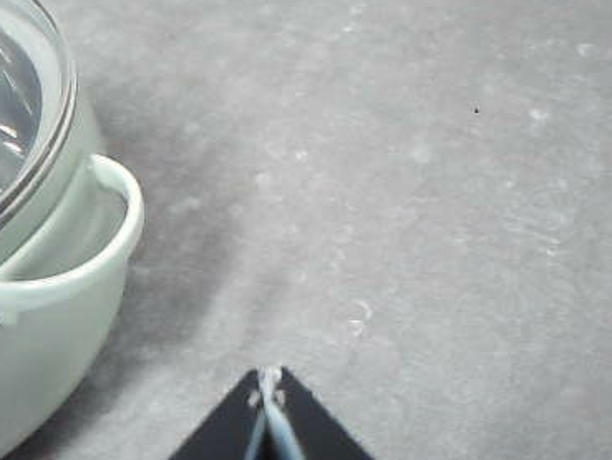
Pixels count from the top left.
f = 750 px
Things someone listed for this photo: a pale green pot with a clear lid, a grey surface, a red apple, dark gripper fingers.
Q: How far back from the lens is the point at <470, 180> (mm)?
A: 455
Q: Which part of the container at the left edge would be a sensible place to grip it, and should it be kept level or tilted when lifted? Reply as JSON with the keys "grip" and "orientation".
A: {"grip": "the loop handle on its side", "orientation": "level"}
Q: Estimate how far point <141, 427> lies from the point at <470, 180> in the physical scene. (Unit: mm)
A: 240
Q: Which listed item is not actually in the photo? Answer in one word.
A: Apple
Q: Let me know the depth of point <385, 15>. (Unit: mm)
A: 566
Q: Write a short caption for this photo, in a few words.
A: Pale green lidded pot on grey surface
